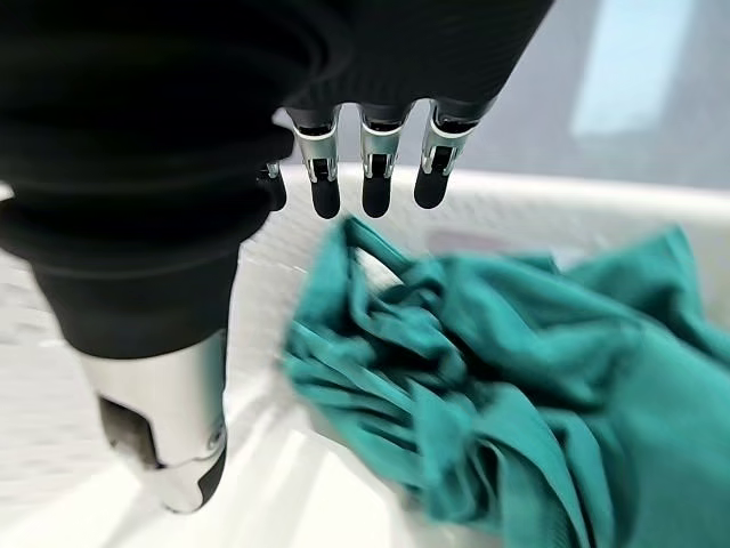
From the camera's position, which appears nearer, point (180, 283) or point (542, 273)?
point (180, 283)

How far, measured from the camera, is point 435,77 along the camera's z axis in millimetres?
79

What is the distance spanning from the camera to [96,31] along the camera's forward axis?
3.5cm

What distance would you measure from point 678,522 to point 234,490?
0.167 m

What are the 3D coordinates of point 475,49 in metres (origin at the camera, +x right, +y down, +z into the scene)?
(0.025, -0.048, 0.072)

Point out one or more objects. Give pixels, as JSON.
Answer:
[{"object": "rumpled teal cloth", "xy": [479, 387]}]

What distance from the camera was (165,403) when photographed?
0.229 ft

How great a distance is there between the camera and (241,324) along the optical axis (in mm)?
226

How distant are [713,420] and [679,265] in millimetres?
98

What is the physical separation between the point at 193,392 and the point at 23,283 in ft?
0.430

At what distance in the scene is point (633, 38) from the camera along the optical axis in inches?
13.67

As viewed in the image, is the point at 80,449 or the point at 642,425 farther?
the point at 80,449

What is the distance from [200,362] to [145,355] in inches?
0.42

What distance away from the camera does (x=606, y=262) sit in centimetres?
19.4

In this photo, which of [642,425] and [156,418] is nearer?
[156,418]

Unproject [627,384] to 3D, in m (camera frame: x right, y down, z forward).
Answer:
(0.102, 0.034, 0.131)

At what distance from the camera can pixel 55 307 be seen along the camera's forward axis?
0.056 m

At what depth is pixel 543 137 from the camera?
381 millimetres
